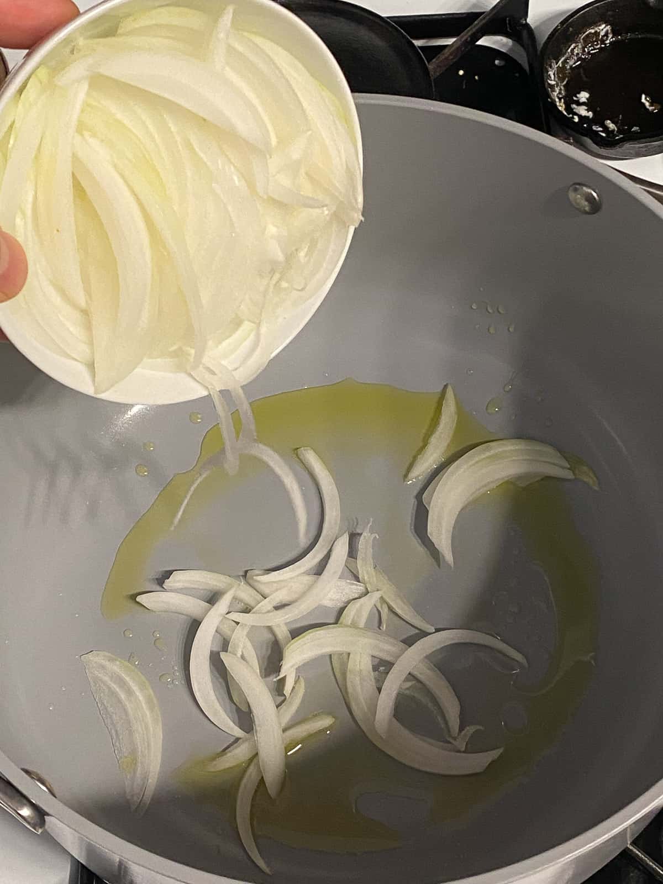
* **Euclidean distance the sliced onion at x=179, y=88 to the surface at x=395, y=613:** 256 mm
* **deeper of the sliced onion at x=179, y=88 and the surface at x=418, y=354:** The surface at x=418, y=354
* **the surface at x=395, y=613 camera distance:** 601 mm
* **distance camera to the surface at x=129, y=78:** 480 mm
